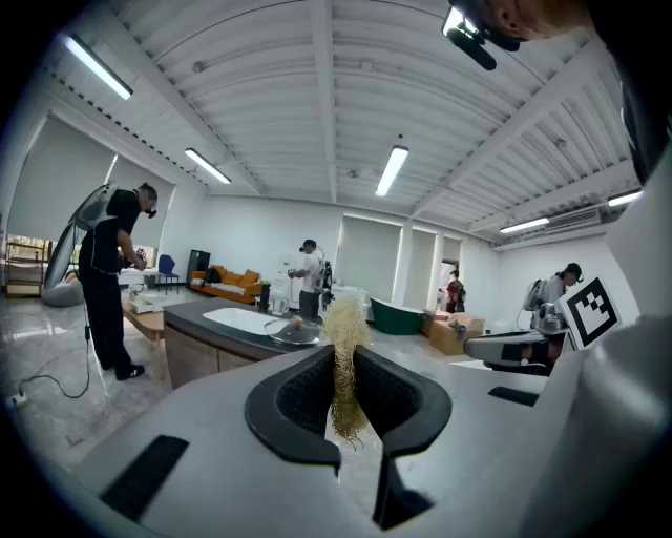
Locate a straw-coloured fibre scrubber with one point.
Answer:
(343, 334)

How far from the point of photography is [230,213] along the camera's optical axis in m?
3.680

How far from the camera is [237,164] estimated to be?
2.470 metres

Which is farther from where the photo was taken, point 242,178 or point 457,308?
point 457,308

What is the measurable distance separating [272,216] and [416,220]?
368.6 centimetres

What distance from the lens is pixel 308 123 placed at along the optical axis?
64.15 inches

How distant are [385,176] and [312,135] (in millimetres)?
1205

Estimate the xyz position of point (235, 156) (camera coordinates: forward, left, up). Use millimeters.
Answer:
(2285, 1967, 2103)

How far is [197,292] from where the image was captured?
3.025 meters

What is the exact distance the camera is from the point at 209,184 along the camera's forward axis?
3.377m

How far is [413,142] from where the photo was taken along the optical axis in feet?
5.555

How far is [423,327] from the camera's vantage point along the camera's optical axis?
3.240 meters

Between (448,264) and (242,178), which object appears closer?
(242,178)

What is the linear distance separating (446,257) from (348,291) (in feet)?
9.797

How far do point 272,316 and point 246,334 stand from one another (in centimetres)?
32.7

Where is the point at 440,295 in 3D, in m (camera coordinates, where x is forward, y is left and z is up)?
(3.859, -2.648, -0.722)

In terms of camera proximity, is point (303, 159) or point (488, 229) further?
point (488, 229)

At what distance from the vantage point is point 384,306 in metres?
3.115
